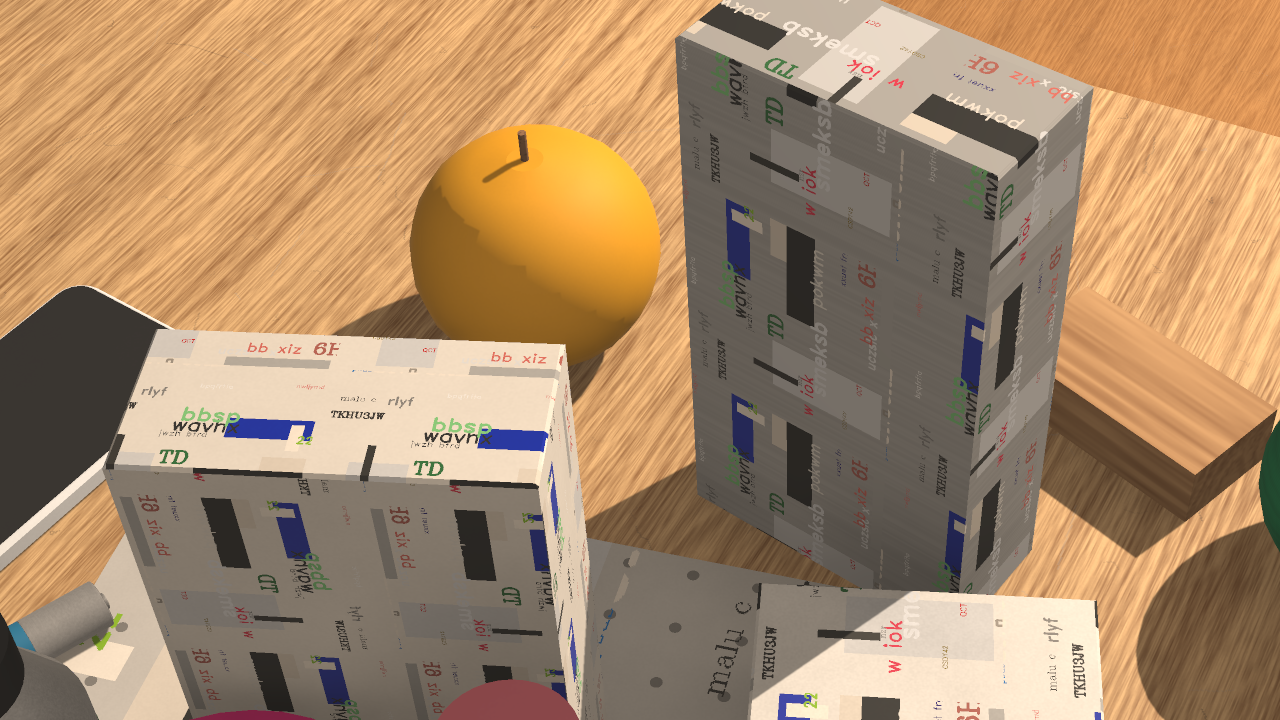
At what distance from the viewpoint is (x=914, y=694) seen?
50.5 cm

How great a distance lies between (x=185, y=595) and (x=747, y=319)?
172 millimetres

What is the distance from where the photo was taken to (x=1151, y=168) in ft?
2.286

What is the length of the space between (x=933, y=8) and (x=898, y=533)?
158.0 cm

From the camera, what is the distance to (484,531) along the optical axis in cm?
40.7

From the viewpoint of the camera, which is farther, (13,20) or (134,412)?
(13,20)

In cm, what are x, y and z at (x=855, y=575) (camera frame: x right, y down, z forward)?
(6.1, 6.1, 57.3)

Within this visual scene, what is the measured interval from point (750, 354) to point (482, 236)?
99 millimetres

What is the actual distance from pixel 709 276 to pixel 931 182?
9.2 centimetres

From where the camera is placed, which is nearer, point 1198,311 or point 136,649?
point 136,649

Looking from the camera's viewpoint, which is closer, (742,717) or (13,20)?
(742,717)

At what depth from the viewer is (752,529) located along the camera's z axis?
59.4cm

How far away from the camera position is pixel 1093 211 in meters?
0.683

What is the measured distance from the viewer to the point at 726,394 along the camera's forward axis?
561 millimetres

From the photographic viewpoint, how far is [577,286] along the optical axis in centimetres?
59.8

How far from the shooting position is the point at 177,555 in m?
0.423

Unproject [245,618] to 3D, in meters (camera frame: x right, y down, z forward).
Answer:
(-0.085, 0.056, 0.437)
